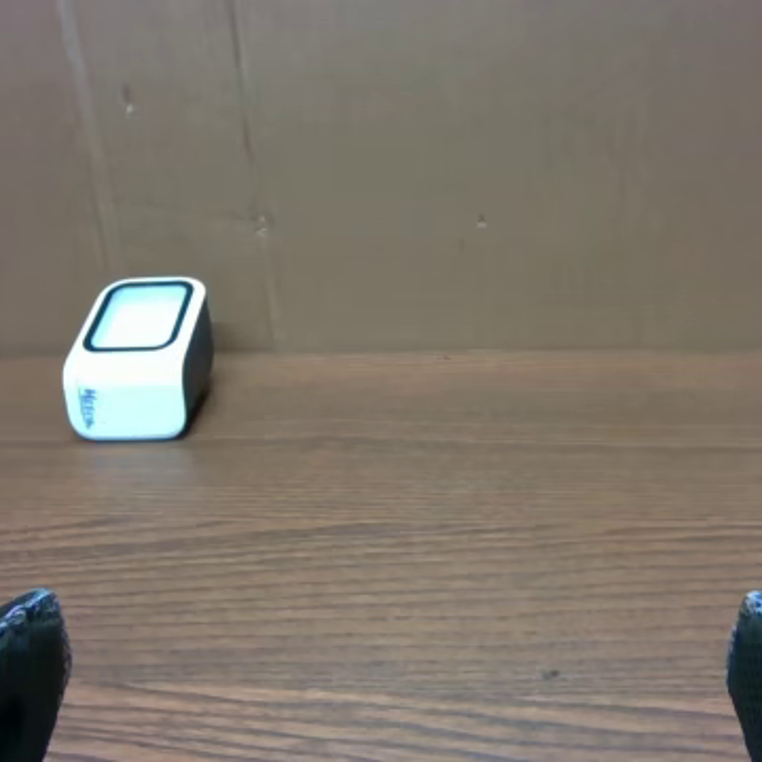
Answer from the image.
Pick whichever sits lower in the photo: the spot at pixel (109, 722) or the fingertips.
the spot at pixel (109, 722)
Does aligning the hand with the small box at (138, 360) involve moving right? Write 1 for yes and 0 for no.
0
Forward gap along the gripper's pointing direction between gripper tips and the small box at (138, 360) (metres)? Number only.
0.384
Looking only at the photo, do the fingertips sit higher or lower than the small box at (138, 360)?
lower
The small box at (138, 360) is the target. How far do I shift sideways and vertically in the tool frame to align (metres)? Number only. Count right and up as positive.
-0.188, -0.124
